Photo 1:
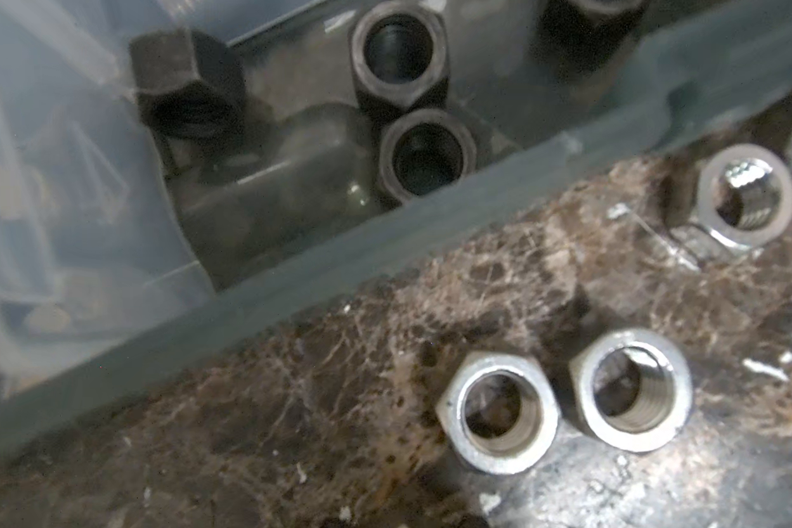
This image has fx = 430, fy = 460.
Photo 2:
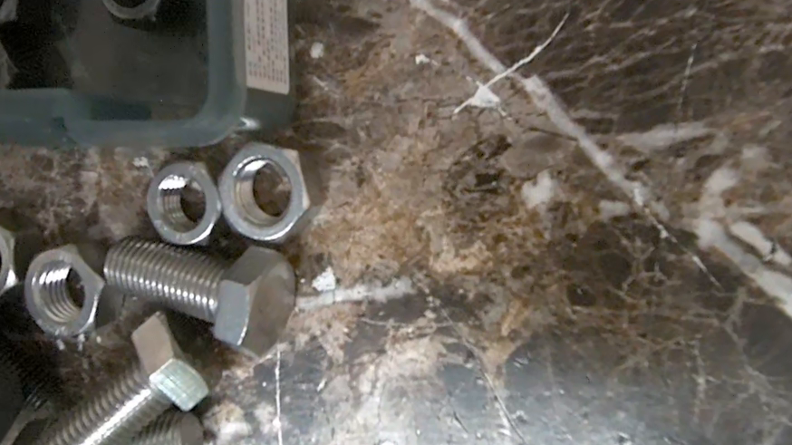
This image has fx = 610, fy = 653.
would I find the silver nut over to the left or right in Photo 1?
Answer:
Right
